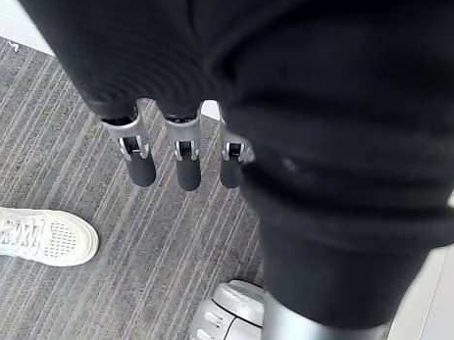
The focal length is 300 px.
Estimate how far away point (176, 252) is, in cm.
59.5
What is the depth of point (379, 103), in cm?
5.9
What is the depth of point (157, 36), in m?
0.068
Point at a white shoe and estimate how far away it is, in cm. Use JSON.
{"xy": [50, 237], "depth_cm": 54.5}
